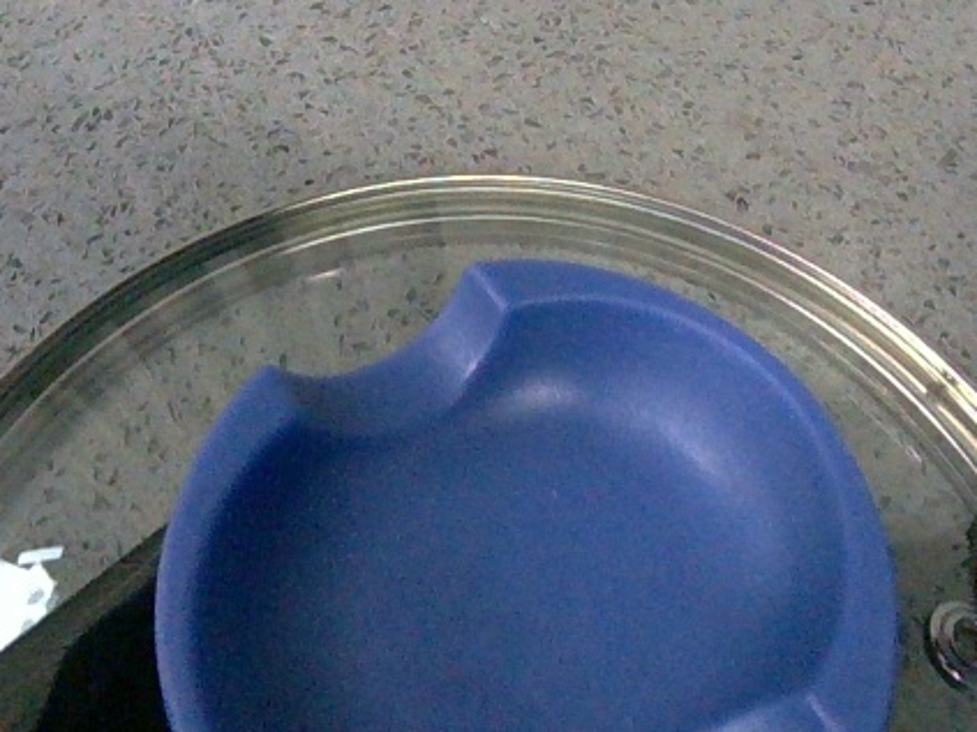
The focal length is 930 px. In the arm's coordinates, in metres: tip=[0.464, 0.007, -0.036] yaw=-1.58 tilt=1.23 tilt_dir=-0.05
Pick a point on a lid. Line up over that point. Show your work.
Lid: pixel (68, 460)
Where the gripper would land: (590, 535)
Offset right in the image ≈ -0.069 m
Offset up in the image ≈ 0.022 m
Image right, in the arm's axes = (cos(yaw), sin(yaw)) = (cos(-1.58), sin(-1.58)) = (-0.009, -1.000)
Image up, in the arm's axes = (-sin(yaw), cos(yaw)) = (1.000, -0.009)
Move = offset right × image right + offset up × image up = -0.069 × (-0.009, -1.000) + 0.022 × (1.000, -0.009) = (0.023, 0.069) m
Target = tip + move = (0.464, 0.007) + (0.023, 0.069) = (0.487, 0.076) m
Distance to move = √(0.023² + 0.069²) = 0.073 m
Lined up already (within 0.02 m)? 0.073 ≥ 0.02, so no
